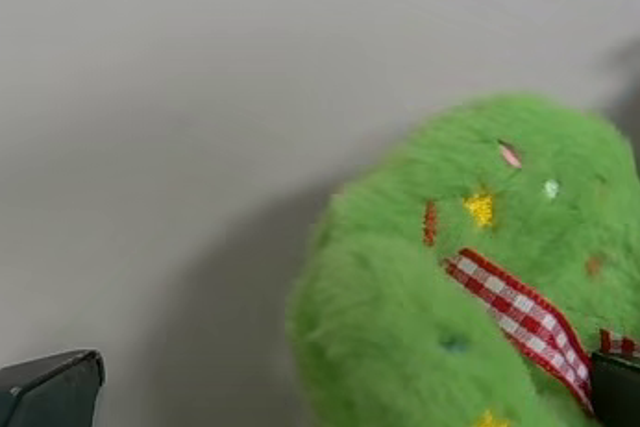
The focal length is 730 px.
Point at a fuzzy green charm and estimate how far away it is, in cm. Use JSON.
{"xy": [468, 357], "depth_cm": 8.4}
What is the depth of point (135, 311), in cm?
11.2
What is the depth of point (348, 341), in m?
0.084
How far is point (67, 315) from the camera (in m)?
0.110
